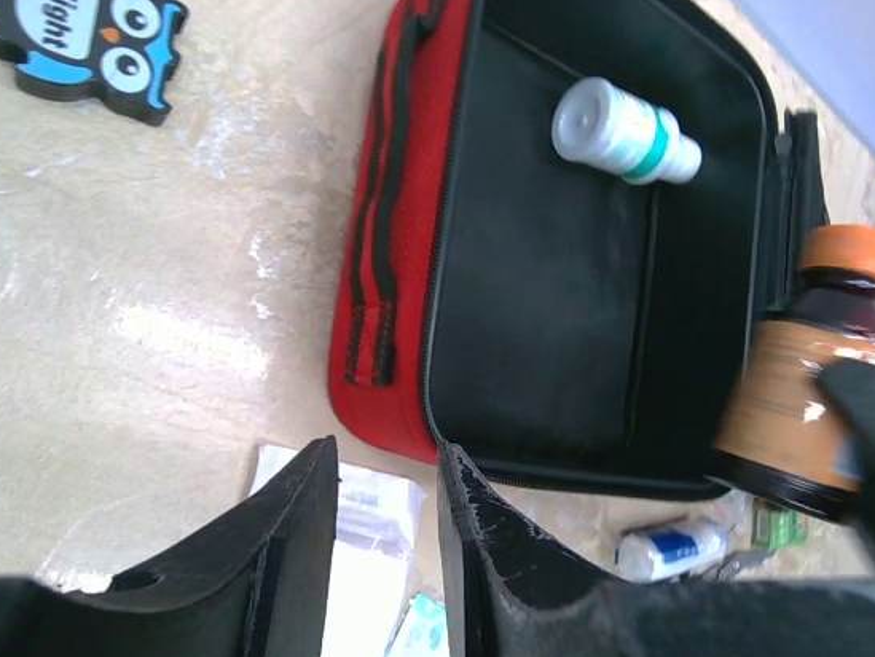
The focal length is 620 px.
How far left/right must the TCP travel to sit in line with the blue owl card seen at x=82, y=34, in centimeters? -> Probably 11.8cm left.
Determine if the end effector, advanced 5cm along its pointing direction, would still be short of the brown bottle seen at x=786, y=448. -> No
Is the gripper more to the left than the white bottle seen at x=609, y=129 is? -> Yes
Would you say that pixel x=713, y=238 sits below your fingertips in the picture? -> No.
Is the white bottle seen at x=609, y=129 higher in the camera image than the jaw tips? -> Yes.
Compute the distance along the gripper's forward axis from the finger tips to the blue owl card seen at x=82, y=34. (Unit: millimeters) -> 163mm forward.
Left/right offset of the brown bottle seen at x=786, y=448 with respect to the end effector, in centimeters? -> That's 12.7cm right.
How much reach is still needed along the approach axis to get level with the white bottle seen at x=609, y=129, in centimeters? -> I'd say 23.7cm.
